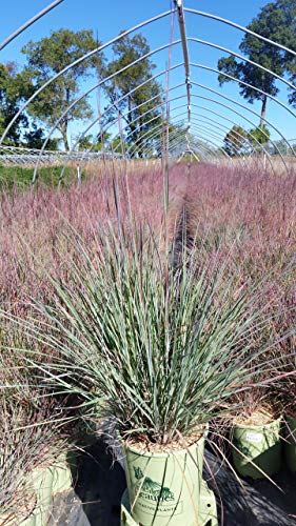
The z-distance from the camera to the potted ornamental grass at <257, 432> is 6.8 ft.
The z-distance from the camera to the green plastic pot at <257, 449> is 6.8 ft.
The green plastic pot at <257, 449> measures 0.7 ft across.
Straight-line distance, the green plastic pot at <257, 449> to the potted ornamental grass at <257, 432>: 0.3 ft.
